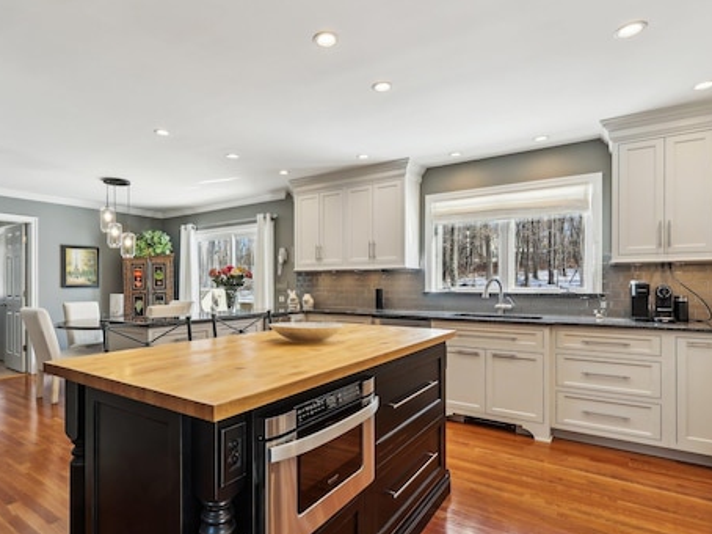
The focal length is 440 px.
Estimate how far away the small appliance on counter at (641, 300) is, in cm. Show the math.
Endpoints: (639, 280), (639, 320)
Real size: about 30.9 cm
Size in the image = 320 - 280 = 40 px
Depth = focal length * real size / size in the image = 440 * 30.9 / 40 = 339.9 cm
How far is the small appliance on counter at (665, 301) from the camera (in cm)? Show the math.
Endpoints: (664, 284), (663, 322)
Real size: about 27.7 cm
Size in the image = sqrt((664 - 663)^2 + (322 - 284)^2) = 38 px
Depth = focal length * real size / size in the image = 440 * 27.7 / 38 = 320.7 cm
